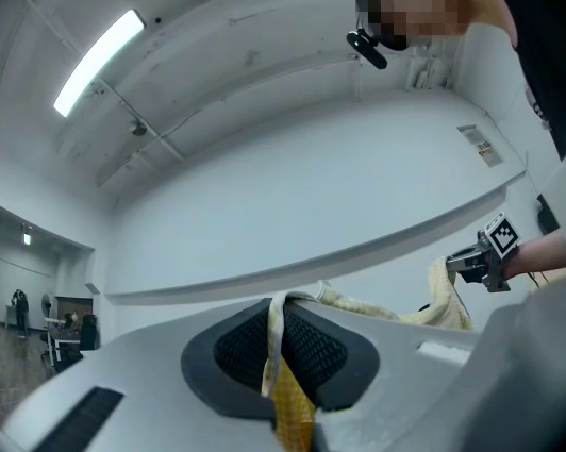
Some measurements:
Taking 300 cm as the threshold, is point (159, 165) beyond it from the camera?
nope

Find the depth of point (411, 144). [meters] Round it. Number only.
1.12

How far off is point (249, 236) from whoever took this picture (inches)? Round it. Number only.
47

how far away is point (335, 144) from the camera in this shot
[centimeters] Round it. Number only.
130

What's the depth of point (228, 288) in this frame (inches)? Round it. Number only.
49

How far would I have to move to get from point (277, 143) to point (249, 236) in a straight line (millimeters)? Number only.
962

